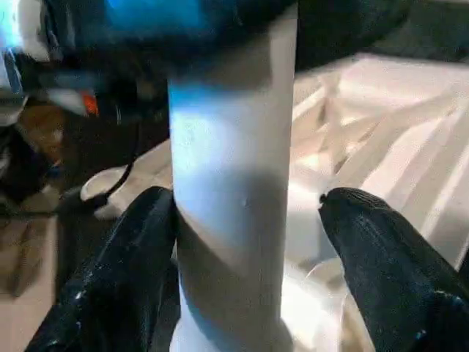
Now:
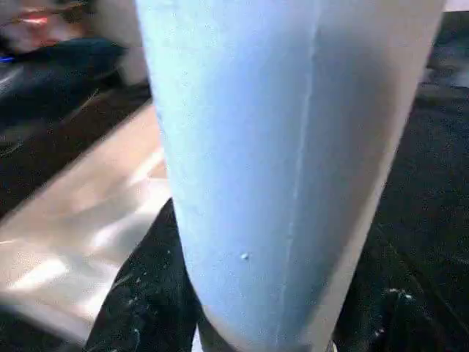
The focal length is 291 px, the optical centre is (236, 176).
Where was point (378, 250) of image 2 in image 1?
on the gripper
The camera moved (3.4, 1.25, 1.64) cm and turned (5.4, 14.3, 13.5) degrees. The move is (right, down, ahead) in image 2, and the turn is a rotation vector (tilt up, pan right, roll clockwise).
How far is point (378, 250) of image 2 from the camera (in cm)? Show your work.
Match in image 1: it moves with the camera, so can't triangulate
Estimated depth ≈ 7.2 cm
